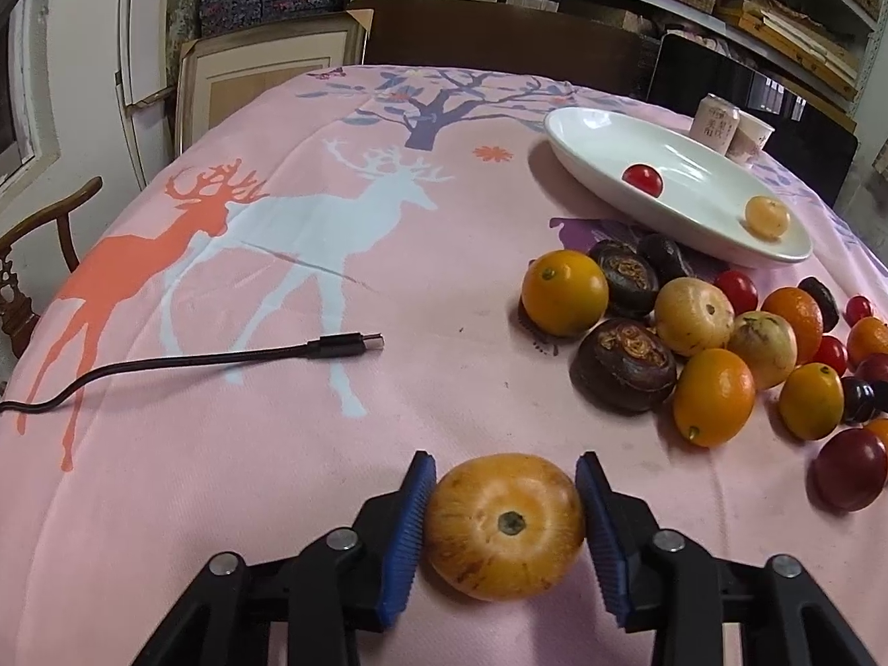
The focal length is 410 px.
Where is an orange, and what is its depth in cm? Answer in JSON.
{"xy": [563, 287], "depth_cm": 15.8}
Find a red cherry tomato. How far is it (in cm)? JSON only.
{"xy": [643, 177], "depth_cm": 25.5}
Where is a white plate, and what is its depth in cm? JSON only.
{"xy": [699, 207], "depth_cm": 30.7}
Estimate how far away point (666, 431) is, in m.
0.16
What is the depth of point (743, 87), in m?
0.92
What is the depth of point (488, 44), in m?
0.92
